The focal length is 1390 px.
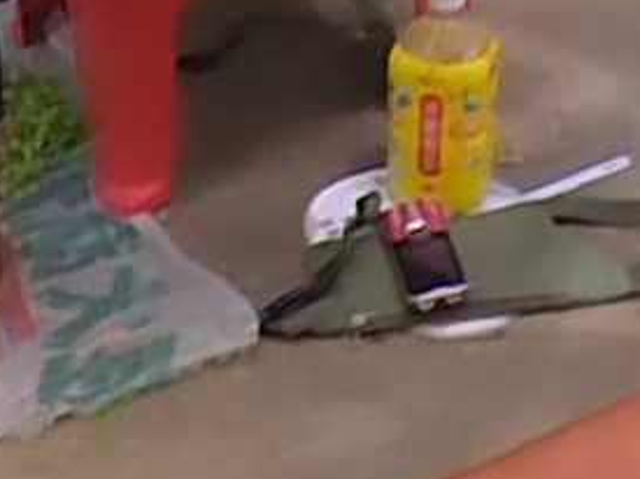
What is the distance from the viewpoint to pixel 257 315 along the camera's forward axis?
3.600 ft

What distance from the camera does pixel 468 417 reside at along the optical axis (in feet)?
3.533

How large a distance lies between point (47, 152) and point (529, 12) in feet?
1.710

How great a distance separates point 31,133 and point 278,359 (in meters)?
0.380

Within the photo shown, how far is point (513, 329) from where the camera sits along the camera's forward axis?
3.715 ft

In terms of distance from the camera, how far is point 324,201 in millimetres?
1255

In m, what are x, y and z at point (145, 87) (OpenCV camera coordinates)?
(-0.148, -0.129, 1.181)

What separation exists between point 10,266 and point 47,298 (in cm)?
5.2

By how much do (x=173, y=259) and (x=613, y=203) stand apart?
1.305 ft

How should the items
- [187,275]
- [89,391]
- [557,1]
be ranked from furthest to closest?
1. [557,1]
2. [187,275]
3. [89,391]

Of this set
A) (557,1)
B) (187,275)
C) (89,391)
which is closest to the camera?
(89,391)

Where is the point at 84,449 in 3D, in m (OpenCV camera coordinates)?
(-0.179, 0.161, 1.045)

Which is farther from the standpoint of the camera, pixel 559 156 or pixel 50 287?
pixel 559 156

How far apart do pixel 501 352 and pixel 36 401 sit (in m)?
0.373

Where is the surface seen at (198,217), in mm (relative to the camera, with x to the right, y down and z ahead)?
(-111, -20, 1274)

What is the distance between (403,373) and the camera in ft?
3.583

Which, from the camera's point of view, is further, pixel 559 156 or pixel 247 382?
pixel 559 156

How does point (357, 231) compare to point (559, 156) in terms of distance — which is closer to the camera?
point (357, 231)

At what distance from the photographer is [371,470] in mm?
1028

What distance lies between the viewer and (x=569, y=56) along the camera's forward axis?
1.418 meters

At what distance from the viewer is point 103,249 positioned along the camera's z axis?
3.979ft

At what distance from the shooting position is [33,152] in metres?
1.303

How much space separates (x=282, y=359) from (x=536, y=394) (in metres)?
0.202
